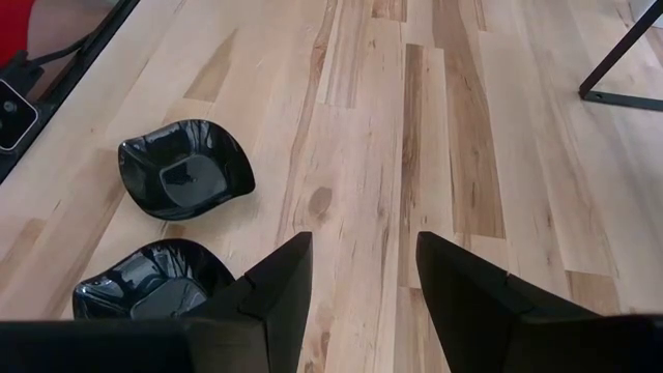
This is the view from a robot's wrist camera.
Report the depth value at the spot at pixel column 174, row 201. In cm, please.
approximately 26.2 cm
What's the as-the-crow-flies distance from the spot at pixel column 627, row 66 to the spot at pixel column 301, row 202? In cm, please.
approximately 42.3 cm
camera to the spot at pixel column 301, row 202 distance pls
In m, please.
approximately 0.275 m
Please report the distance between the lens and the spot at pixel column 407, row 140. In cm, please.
approximately 31.6 cm
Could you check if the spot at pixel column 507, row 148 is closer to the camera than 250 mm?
nope
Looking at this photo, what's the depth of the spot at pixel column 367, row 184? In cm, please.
approximately 28.8 cm
